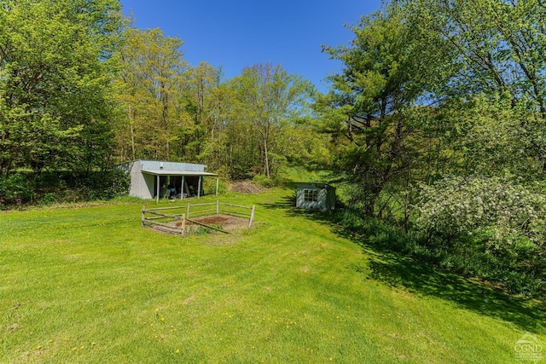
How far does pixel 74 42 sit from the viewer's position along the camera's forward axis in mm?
14172

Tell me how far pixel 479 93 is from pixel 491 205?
18.5 ft

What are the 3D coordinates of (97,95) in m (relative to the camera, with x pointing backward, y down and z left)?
(-14.68, -5.53, 11.14)

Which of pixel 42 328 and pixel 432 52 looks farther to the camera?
pixel 432 52

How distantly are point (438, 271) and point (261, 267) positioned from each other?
6.98 metres

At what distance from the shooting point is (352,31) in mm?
14688

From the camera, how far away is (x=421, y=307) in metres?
5.90

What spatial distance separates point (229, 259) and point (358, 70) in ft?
44.8

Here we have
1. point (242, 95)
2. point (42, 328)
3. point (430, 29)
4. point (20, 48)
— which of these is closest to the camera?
point (42, 328)

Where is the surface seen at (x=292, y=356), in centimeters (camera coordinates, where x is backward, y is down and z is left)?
(-375, 284, -31)

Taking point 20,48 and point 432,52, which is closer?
point 432,52

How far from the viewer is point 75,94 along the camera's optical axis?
1402 centimetres

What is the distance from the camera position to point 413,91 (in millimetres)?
11633

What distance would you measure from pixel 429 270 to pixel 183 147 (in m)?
27.7

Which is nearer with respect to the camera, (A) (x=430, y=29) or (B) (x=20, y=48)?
(A) (x=430, y=29)

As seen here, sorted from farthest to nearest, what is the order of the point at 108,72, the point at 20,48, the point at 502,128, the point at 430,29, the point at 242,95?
the point at 242,95 → the point at 108,72 → the point at 20,48 → the point at 430,29 → the point at 502,128

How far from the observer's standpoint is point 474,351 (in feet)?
14.3

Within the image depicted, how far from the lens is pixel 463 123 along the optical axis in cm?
819

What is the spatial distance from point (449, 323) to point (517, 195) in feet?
10.8

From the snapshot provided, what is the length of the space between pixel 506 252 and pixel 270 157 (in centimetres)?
2585

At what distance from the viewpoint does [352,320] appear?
4988 millimetres

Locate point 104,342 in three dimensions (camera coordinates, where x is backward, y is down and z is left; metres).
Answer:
(-3.65, 2.53, 2.66)

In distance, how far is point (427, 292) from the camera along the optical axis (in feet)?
22.6
